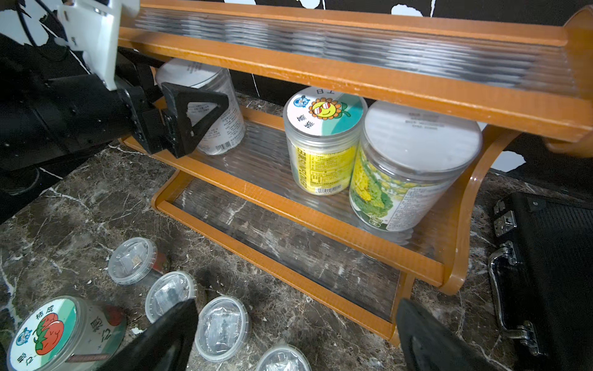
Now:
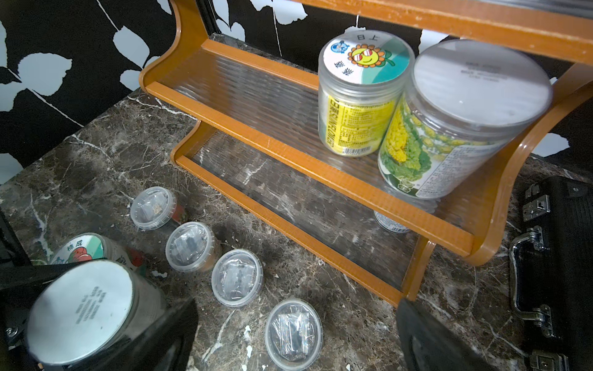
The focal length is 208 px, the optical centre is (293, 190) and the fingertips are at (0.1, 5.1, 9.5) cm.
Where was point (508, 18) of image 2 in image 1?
[428, 89]
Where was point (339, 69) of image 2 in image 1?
[301, 122]
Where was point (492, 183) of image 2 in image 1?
[455, 210]
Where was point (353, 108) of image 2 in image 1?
[318, 155]
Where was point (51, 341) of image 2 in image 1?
out of view
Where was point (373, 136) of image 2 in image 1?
[341, 176]
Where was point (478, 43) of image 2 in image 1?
[410, 106]
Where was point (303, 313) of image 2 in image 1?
[291, 360]
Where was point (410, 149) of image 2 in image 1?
[372, 190]
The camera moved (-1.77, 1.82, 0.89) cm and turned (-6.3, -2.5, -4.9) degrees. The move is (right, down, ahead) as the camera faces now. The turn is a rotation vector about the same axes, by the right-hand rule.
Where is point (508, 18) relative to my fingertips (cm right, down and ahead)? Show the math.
Match in image 1: (428, 89)
Lens distortion: small
Without the rotation = (428, 89) rotated by (6.3, 2.5, 4.9) degrees = (460, 69)
Disparity in y = 69 - 18 = 51 px
Pixels from centre = 69 - 190 = -121 px
Depth = (focal length * move down - pixels from centre * move ahead) / disparity = (208 * 1.82 - (-121) * 0.89) / 51 = (378.56 - (-107.69)) / 51 = 486.25 / 51 = 9.5 cm
Right of the camera ~ 9.8 cm
Down from the camera ~ -7.4 cm
From the fingertips = (right, down, depth) - fingertips = (9.8, -7.4, 9.5) - (0.1, 5.1, 9.5) = (9.7, -12.5, 0.0) cm
Between the fingers? no
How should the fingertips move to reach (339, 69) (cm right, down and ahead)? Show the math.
Match in image 1: (301, 122)
Lens distortion: small, but non-square pixels can throw off triangulation
Estimated depth ~ 18.1 cm
Right of the camera ~ 4.0 cm
Down from the camera ~ -9.8 cm
From the fingertips = (right, down, depth) - fingertips = (4.0, -9.8, 18.1) - (0.1, 5.1, 9.5) = (3.9, -14.9, 8.6) cm
Between the fingers? no
